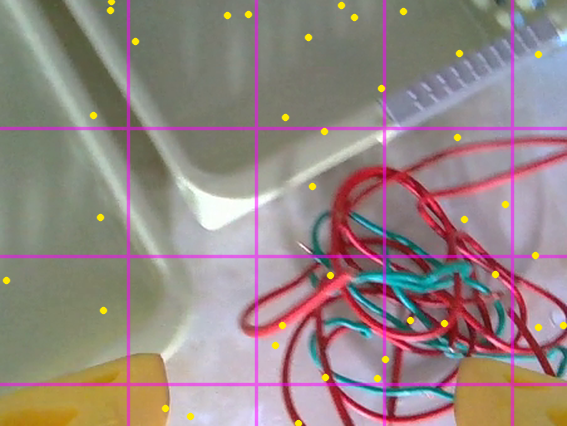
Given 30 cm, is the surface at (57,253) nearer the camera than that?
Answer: Yes.
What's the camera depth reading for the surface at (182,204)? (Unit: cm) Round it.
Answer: 22 cm.
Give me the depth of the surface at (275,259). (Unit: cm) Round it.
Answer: 22 cm.
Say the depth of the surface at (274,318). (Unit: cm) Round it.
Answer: 21 cm.
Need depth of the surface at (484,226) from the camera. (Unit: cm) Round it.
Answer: 24 cm.
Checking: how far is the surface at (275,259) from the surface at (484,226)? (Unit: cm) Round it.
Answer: 11 cm.
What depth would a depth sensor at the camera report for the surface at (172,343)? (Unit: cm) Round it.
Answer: 12 cm.
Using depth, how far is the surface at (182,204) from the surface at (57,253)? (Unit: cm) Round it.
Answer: 5 cm.
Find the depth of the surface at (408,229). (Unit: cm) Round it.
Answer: 23 cm.
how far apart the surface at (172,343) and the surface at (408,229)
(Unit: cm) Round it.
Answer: 14 cm.
